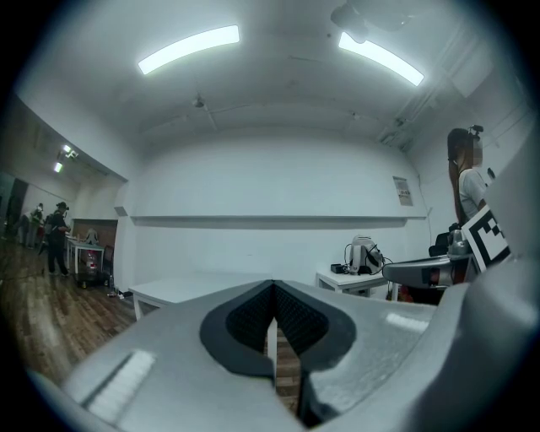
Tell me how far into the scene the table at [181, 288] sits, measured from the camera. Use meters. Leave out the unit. 0.74
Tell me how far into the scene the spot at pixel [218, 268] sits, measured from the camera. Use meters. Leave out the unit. 1.50
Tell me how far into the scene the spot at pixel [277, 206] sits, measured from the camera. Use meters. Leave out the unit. 1.53
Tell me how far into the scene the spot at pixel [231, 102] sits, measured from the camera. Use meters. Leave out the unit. 1.39
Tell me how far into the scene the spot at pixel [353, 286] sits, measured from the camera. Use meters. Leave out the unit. 0.92
